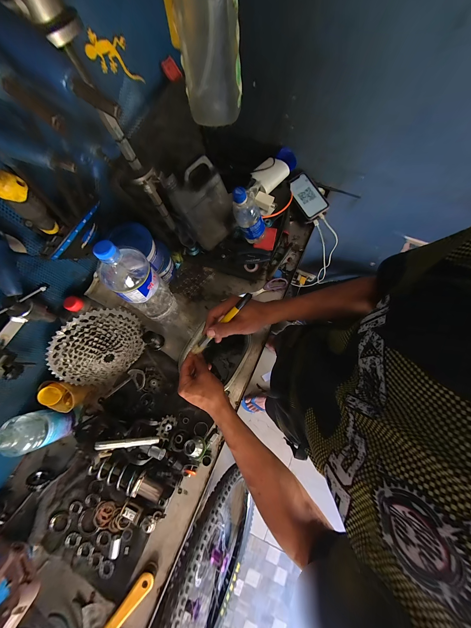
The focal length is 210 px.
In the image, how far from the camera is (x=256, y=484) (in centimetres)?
34.6

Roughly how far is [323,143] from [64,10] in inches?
26.33

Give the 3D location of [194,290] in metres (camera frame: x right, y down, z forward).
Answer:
(-0.122, -0.070, 0.638)

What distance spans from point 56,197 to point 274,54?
48.5 cm

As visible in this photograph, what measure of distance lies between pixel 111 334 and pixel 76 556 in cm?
48.1

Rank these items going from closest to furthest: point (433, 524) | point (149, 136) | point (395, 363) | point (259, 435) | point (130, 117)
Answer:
point (433, 524)
point (395, 363)
point (130, 117)
point (149, 136)
point (259, 435)

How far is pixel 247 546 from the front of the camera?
1126mm

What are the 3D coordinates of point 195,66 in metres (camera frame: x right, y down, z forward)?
(-0.043, -0.267, 0.232)

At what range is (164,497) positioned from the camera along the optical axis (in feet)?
1.505

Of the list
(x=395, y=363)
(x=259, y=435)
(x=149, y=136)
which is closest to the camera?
(x=395, y=363)

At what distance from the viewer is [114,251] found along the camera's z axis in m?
0.334

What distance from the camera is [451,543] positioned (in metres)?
0.139

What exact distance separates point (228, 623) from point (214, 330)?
5.326 feet

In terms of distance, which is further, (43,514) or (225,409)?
(43,514)

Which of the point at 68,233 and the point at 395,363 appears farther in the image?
the point at 68,233

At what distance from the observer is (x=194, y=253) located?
616mm

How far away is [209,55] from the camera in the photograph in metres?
0.215

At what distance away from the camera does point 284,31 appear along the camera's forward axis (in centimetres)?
34.9

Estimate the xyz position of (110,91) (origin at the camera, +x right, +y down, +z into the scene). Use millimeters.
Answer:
(-217, -386, 371)

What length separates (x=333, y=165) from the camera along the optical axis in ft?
2.502

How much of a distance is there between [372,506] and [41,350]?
56.3cm

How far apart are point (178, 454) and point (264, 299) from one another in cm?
45.9

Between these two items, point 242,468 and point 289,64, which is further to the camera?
point 289,64
